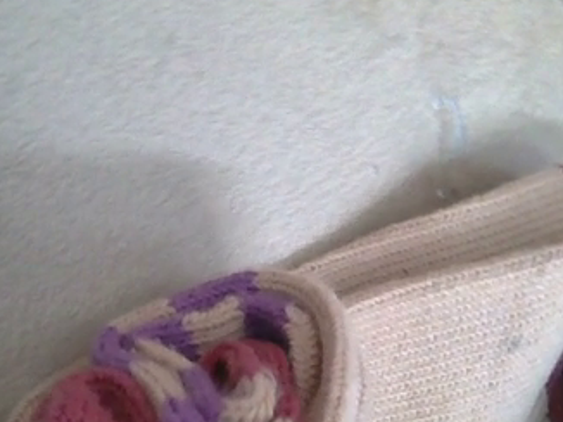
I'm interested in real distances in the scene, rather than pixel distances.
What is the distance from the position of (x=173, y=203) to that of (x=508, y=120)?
0.285ft

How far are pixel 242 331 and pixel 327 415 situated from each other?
20 millimetres

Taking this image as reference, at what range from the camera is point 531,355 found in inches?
5.06

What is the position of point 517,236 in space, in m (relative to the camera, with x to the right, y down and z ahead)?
(0.044, 0.005, 0.134)

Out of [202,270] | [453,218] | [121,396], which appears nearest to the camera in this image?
[121,396]

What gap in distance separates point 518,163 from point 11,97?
0.117 metres

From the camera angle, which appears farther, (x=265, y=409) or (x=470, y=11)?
(x=470, y=11)

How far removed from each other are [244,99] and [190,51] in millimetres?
12

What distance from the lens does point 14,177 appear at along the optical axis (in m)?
0.088

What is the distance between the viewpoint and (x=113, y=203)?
0.098 m

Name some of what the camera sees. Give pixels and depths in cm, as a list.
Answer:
- peach sock [467, 331]: 12.1 cm

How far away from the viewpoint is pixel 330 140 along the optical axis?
0.410 ft

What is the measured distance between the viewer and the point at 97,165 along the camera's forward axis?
9.6cm

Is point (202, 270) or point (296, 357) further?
point (202, 270)

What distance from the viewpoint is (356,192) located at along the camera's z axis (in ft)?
0.428

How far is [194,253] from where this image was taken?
0.356 feet

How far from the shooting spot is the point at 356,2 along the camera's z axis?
0.410 ft

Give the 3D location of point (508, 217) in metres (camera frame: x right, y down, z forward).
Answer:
(0.042, 0.002, 0.134)
